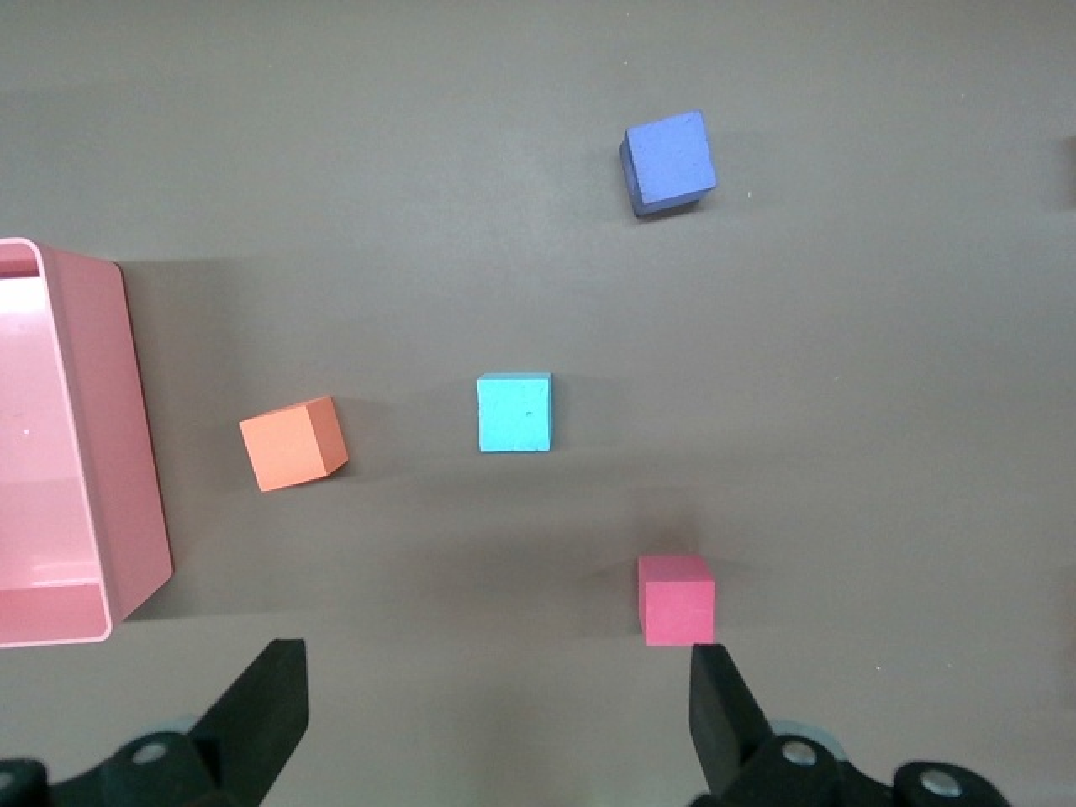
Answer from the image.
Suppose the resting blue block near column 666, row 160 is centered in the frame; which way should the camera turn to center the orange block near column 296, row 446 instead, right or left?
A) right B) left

B

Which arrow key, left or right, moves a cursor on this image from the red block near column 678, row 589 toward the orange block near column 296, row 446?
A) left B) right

A

